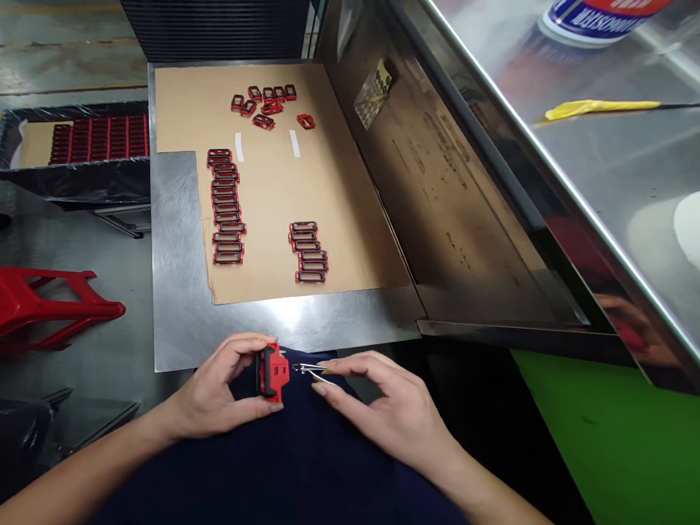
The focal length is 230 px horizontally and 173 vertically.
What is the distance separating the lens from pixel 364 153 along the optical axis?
0.660 metres

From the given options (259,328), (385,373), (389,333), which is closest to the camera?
(385,373)

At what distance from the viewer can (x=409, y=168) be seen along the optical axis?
0.530 meters

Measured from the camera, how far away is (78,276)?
81.7 cm

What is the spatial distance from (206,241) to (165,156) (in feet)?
1.127

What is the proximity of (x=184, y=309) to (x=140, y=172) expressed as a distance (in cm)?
65.1

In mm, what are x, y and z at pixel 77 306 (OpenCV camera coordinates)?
(-1238, 282, 734)

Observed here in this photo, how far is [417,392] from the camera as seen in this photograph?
0.767 ft

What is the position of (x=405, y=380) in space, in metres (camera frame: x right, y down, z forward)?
(0.043, 0.139, 0.238)

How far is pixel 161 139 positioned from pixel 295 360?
78.6cm

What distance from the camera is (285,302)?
0.483 m

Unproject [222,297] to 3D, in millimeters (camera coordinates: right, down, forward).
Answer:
(-265, 102, 438)

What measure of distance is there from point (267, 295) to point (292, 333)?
11.5cm

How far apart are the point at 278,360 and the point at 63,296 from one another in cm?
174.1

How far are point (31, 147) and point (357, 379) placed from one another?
4.013 ft

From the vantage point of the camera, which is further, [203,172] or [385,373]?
[203,172]

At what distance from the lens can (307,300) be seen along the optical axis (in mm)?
503

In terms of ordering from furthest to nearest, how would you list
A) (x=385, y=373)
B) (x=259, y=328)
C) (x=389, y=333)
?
(x=389, y=333) → (x=259, y=328) → (x=385, y=373)

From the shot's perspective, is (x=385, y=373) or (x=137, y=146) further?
(x=137, y=146)

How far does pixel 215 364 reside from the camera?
197mm

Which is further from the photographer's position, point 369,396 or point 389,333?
point 389,333

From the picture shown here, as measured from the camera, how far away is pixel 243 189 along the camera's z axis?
523 millimetres

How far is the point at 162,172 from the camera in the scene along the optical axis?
1.517ft
